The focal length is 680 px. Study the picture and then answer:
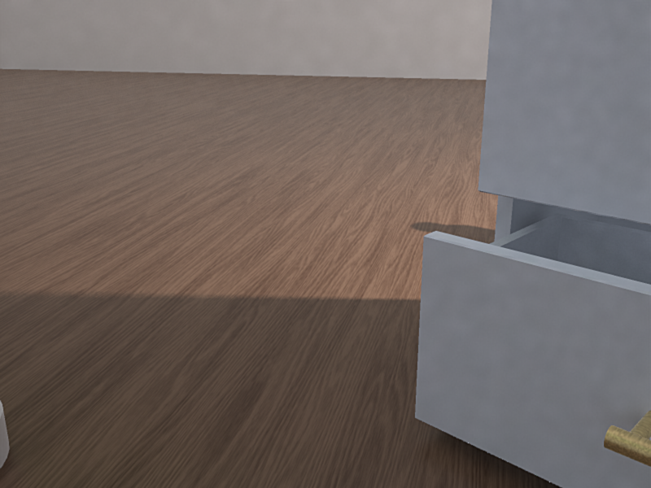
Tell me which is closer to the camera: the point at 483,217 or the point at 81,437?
the point at 81,437

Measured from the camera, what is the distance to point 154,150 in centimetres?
133.7

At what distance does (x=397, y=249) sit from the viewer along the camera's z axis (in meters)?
0.785

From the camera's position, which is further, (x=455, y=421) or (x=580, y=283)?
(x=455, y=421)

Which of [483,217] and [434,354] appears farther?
[483,217]

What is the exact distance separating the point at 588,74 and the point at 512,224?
0.145 meters

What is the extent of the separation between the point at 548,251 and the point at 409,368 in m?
0.136

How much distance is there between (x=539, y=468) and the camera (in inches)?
14.93

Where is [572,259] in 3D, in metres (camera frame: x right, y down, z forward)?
(0.185, 0.011, 0.513)

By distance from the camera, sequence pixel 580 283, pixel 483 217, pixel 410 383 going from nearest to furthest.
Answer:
pixel 580 283, pixel 410 383, pixel 483 217

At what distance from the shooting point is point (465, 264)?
15.02 inches

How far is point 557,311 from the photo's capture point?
0.349m

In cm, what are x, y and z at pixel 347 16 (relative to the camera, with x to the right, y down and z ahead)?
(9.0, -91.7, 275.7)

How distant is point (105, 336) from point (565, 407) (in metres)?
0.380

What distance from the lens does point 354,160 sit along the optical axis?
4.097ft

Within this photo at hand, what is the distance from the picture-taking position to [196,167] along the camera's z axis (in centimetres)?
119.8

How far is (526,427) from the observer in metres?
0.379

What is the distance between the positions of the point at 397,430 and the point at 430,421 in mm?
29

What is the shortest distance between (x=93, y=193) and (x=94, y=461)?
2.211 feet

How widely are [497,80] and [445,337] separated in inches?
6.08

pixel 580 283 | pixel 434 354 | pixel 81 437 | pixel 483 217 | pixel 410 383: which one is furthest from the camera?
pixel 483 217

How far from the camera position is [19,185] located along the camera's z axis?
42.36 inches

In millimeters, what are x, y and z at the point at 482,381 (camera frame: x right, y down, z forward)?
(90, 79, 392)
